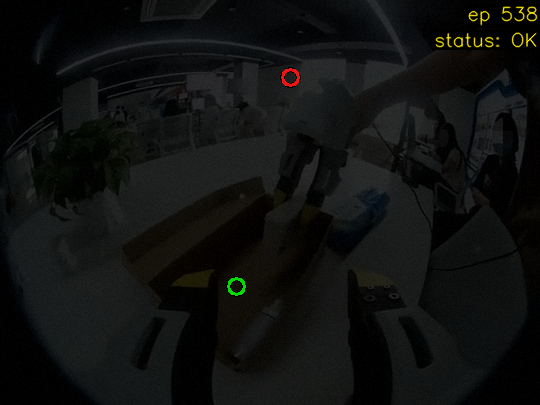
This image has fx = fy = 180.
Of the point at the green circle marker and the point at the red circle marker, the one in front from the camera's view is the point at the green circle marker.
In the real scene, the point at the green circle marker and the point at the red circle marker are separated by 618 centimetres, point to point.
